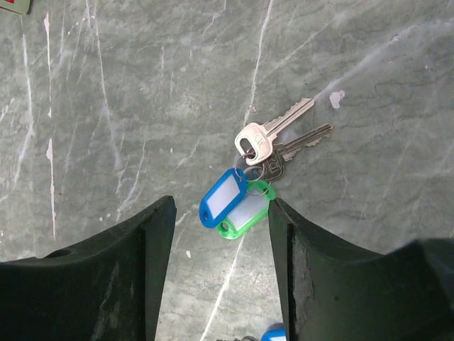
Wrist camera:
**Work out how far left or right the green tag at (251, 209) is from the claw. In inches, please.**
right by 0.6 in

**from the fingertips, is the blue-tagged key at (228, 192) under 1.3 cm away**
nope

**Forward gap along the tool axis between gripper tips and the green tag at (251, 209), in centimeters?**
0.9 cm

